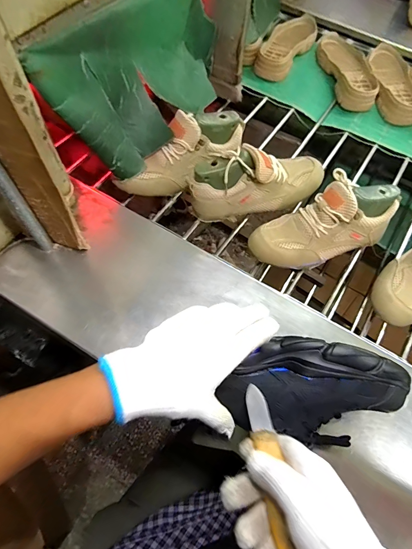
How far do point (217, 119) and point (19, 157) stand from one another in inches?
13.80

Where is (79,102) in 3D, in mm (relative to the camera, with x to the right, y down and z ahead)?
(-187, -253, 507)

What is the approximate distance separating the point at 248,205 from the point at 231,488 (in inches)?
17.61

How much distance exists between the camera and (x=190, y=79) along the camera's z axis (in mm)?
647

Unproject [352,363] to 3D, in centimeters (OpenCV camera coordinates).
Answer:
(16.6, 10.1, 35.9)

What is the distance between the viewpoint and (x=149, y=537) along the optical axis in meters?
0.458

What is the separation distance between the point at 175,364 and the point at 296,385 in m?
0.142

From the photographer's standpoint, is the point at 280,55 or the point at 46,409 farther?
the point at 280,55

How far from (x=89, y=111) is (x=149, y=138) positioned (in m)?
0.124

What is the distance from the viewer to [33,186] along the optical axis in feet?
1.431

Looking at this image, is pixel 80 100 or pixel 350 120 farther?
pixel 350 120

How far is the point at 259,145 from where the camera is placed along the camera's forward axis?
0.745m

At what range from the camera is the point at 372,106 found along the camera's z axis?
0.790m

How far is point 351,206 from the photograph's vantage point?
51.1cm

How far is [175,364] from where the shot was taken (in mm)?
340

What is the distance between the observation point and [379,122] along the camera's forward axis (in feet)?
2.557

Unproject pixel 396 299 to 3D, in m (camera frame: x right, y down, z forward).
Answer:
(0.295, 0.040, 0.496)

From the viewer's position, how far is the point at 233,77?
2.379ft

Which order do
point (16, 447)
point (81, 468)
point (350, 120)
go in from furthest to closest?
point (81, 468) > point (350, 120) > point (16, 447)

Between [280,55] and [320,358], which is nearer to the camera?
[320,358]

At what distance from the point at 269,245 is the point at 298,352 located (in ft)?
0.711

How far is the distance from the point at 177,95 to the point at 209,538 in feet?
2.493

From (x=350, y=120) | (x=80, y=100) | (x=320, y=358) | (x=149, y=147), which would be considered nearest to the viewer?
(x=320, y=358)
